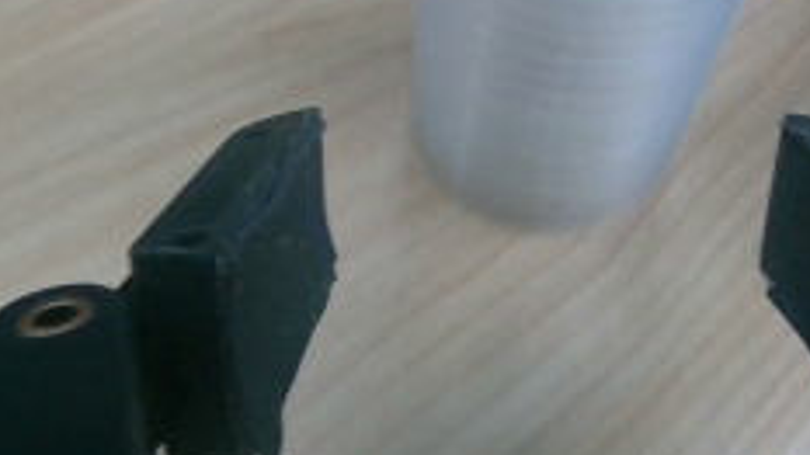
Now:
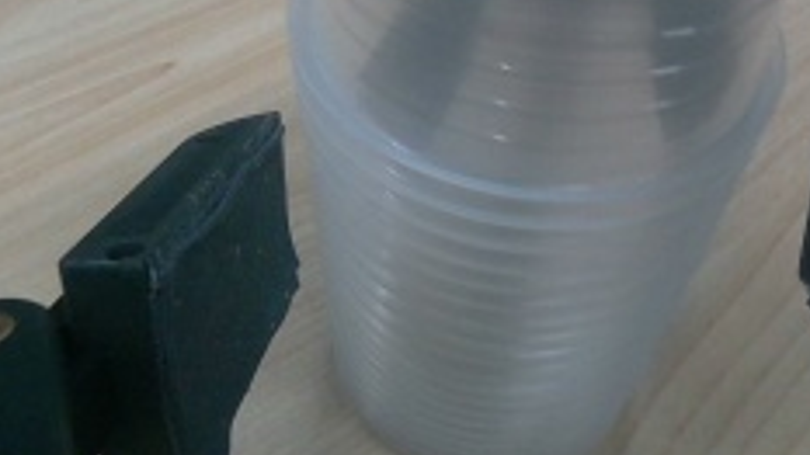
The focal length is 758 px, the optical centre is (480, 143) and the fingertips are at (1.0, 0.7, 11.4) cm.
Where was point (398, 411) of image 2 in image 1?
[467, 157]
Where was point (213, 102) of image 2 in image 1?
out of view
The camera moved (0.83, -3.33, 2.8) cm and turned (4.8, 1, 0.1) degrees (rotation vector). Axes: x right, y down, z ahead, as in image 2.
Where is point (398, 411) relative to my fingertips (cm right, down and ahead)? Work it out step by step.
In image 1: (467, 157)
Lens distortion: small
Corrected for the turn = (467, 157) rotated by (-4.8, -1, -0.1) degrees = (454, 221)
Parallax in y = 221 - 411 = -190 px
Pixels from centre = 221 - 143 = 78 px
Depth = (focal length * move down - pixels from centre * move ahead) / parallax = (758 * (-3.33) - 78 * 2.8) / (-190) = (-2524.14 - 218.4) / (-190) = -2742.54 / (-190) = 14.4 cm
Right of the camera = (x - centre x) * depth / focal length = (398 - 480) * 14.4 / 758 = -1.6 cm
Down from the camera = (y - centre y) * depth / focal length = (411 - 143) * 14.4 / 758 = 5.1 cm
Offset = (right, down, depth) - fingertips = (-1.6, 5.1, 14.4) - (1.0, 0.7, 11.4) = (-2.6, 4.4, 3.0) cm
Between the fingers? no
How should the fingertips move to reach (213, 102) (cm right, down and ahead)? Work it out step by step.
In image 1: out of view, so can't triangulate
Depth ≈ 22.6 cm
Right of the camera = (x - centre x) * depth / focal length = (213 - 480) * 22.6 / 758 = -8.0 cm
Down from the camera = (y - centre y) * depth / focal length = (102 - 143) * 22.6 / 758 = -1.2 cm
Offset = (right, down, depth) - fingertips = (-8.0, -1.2, 22.6) - (1.0, 0.7, 11.4) = (-9.0, -1.9, 11.2) cm
Between the fingers? no
